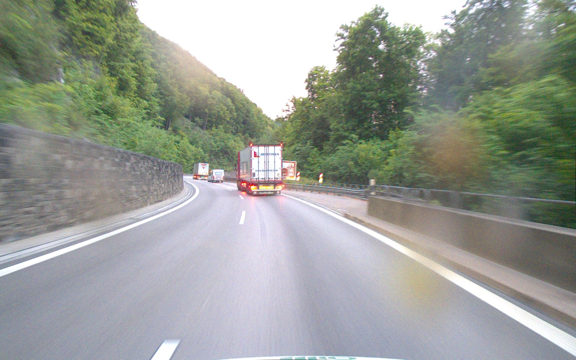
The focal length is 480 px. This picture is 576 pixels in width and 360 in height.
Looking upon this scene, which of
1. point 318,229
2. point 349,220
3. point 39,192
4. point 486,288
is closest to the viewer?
point 486,288

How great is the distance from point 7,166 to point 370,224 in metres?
9.91

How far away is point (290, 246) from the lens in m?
10.9

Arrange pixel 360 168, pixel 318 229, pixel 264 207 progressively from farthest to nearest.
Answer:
pixel 360 168, pixel 264 207, pixel 318 229

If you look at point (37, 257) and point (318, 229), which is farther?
point (318, 229)

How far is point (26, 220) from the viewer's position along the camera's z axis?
11662 mm

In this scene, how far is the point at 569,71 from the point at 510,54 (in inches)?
111

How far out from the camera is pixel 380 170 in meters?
54.7

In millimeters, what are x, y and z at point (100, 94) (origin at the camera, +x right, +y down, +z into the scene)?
(-13115, -5371, 33041)

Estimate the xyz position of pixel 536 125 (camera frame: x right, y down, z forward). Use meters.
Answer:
(10.51, -2.11, 20.90)

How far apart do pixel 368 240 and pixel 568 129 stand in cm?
850

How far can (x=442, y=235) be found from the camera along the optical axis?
11.0 metres

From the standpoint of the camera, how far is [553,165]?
17.8m

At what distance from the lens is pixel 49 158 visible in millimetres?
13126

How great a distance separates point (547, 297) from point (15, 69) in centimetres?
2259

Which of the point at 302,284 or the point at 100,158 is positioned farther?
the point at 100,158

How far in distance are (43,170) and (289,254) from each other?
7394 mm

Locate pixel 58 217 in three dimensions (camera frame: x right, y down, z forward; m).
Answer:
(-6.53, 1.06, 13.50)

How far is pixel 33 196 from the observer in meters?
12.2

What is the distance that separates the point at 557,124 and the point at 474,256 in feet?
32.5

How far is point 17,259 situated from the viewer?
930 centimetres

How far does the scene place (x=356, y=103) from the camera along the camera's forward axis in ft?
228

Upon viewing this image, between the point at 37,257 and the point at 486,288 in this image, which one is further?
the point at 37,257
